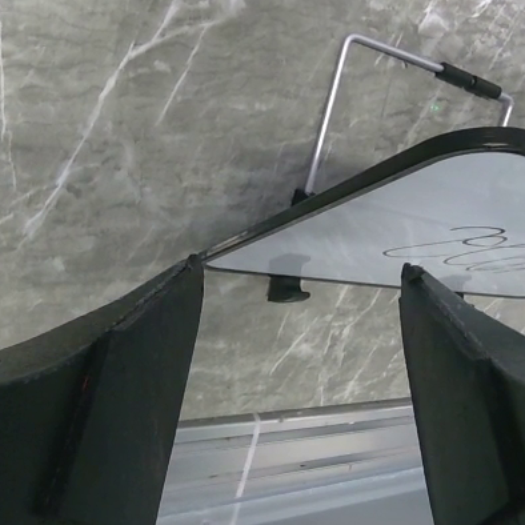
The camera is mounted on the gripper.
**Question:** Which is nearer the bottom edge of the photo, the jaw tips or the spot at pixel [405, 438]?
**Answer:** the spot at pixel [405, 438]

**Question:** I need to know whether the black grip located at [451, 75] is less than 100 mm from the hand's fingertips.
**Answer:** no

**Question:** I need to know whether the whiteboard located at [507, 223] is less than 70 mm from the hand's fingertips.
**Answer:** no

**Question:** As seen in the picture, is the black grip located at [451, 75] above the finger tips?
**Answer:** yes

